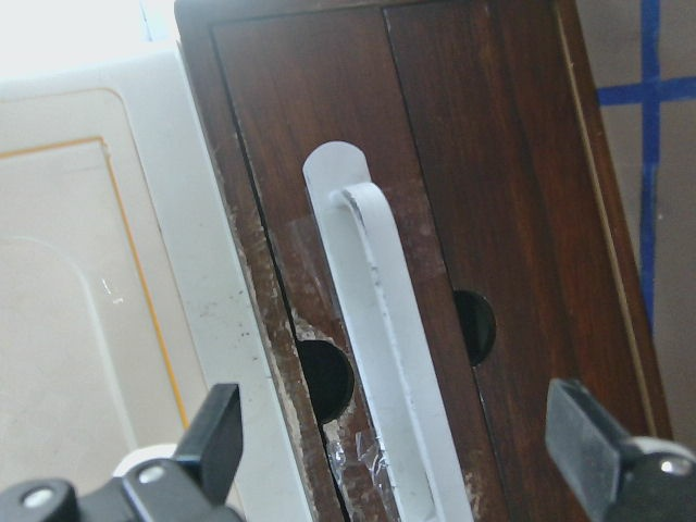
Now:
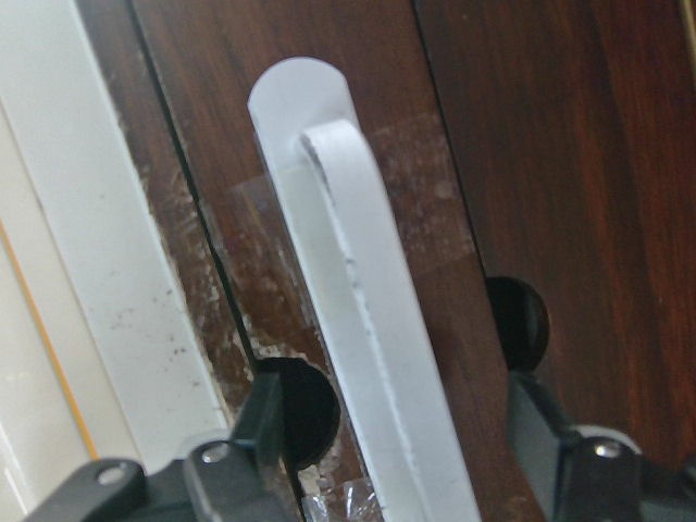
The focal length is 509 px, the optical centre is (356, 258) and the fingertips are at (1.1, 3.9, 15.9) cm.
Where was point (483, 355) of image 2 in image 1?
[451, 345]
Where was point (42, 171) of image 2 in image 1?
[163, 206]
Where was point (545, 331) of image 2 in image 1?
[493, 330]
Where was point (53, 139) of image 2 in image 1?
[172, 186]
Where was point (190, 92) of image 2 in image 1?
[265, 160]
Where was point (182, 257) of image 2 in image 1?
[254, 267]
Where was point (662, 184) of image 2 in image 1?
[570, 233]
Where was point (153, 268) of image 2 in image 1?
[232, 275]
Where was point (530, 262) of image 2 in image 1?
[482, 281]
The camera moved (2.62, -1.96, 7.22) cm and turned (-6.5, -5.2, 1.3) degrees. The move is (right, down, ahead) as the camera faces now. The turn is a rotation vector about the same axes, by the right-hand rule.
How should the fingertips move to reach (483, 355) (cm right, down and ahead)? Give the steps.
In image 1: (451, 345)
Lens distortion: small
Corrected for the turn = (451, 345) rotated by (6.5, 5.2, -1.3) degrees = (500, 285)
Shift in y = 285 − 355 = -70 px
Pixels from centre = 285 − 258 = 27 px
Depth = (focal length × move down − pixels from centre × move ahead) / shift = (509 × (-1.96) − 27 × 7.22) / (-70) = (-997.64 − 194.94) / (-70) = -1192.58 / (-70) = 17.0 cm
Right of the camera = (x − centre x) × depth / focal length = (483 − 356) × 17.0 / 509 = 4.2 cm
Down from the camera = (y − centre y) × depth / focal length = (355 − 258) × 17.0 / 509 = 3.2 cm
From the fingertips = (right, down, depth) − fingertips = (4.2, 3.2, 17.0) − (1.1, 3.9, 15.9) = (3.1, -0.7, 1.1) cm
Between the fingers? maybe
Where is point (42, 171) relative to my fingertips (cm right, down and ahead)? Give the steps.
In image 1: (163, 206)
Lens distortion: small
Corrected for the turn = (163, 206) rotated by (6.5, 5.2, -1.3) degrees = (210, 153)
Shift in x = 210 − 42 = 168 px
Pixels from centre = 210 − 356 = -146 px
Depth = (focal length × move right − pixels from centre × move ahead) / shift = (509 × 2.62 − (-146) × 7.22) / 168 = (1333.58 − (-1054.12)) / 168 = 2387.7 / 168 = 14.2 cm
Right of the camera = (x − centre x) × depth / focal length = (42 − 356) × 14.2 / 509 = -8.8 cm
Down from the camera = (y − centre y) × depth / focal length = (171 − 258) × 14.2 / 509 = -2.4 cm
From the fingertips = (right, down, depth) − fingertips = (-8.8, -2.4, 14.2) − (1.1, 3.9, 15.9) = (-9.9, -6.3, -1.7) cm
Between the fingers? no
